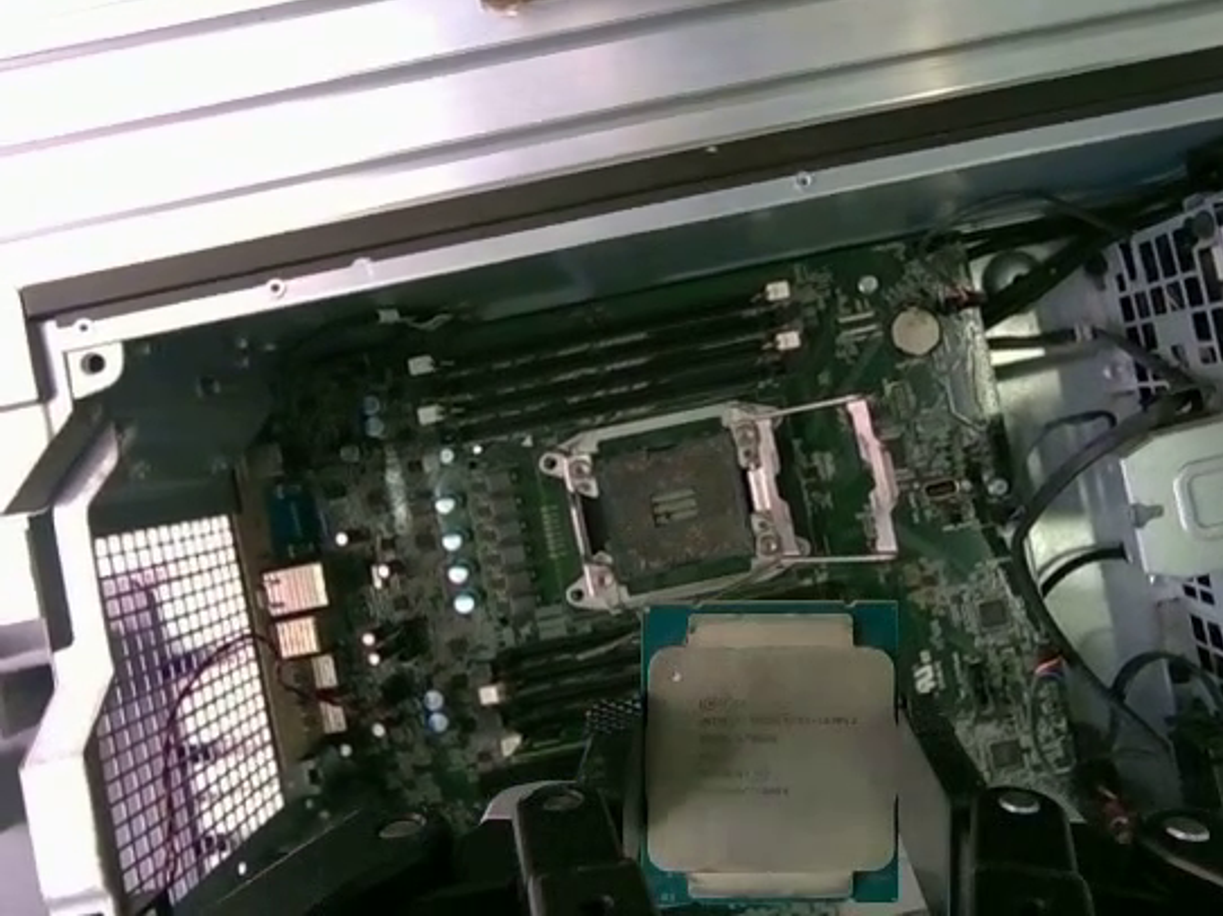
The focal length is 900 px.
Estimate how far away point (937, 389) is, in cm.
37.9
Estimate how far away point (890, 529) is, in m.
0.324
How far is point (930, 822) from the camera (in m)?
0.121
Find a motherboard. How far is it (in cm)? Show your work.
Location: (493, 488)
Edge pixels: (266, 603), (979, 516)
Size in pixels = √((979 − 266)² + (603 − 516)²) = 718 px
Real size ≈ 28.7 cm
Depth = focal length × real size / size in pixels = 900 × 28.7 / 718 = 36.0 cm
